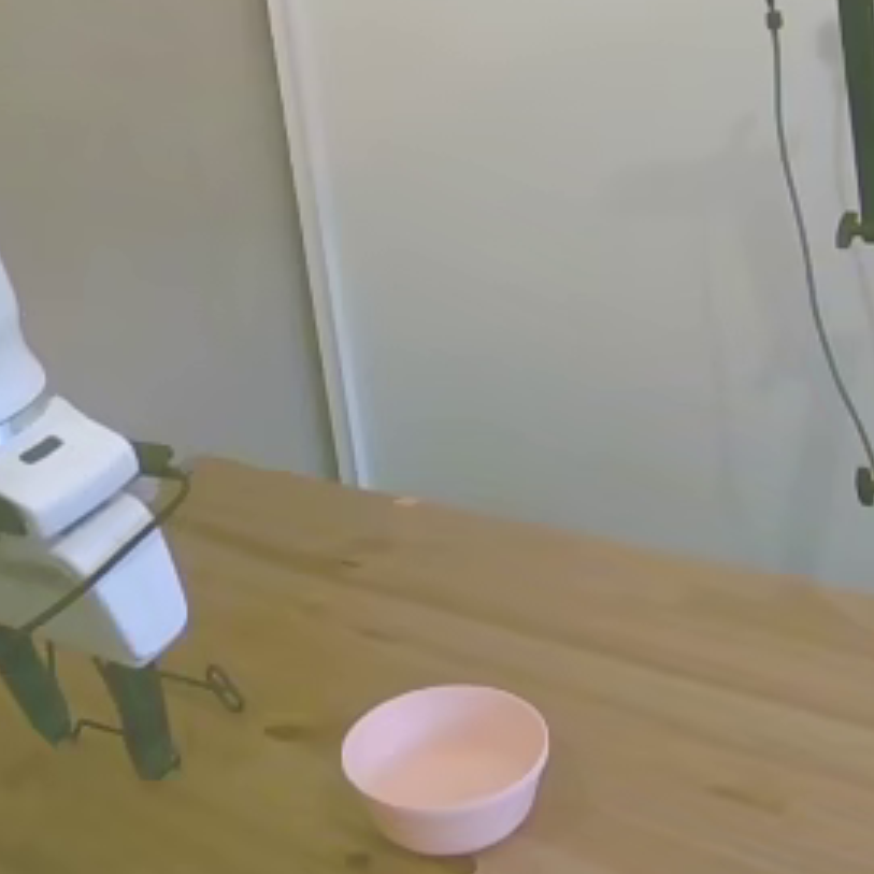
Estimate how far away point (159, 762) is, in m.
0.675
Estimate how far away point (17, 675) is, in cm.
71.3
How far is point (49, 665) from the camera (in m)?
0.725
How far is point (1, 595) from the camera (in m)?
0.663
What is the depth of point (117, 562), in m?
0.591
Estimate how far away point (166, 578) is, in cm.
61.0
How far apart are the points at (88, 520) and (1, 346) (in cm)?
9.3
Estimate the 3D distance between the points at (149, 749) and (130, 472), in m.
0.164
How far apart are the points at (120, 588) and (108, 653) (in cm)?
6.3
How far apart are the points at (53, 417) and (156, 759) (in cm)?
19.5
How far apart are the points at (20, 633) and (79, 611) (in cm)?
11.2
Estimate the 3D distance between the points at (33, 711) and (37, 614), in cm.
10.6
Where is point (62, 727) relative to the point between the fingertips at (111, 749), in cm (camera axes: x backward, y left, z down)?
-2.3, 3.3, -0.5
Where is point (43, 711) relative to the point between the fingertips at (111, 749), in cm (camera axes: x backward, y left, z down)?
-1.3, 4.1, -1.8
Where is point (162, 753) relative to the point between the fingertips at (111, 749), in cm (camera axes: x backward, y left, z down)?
3.4, -3.5, -1.0
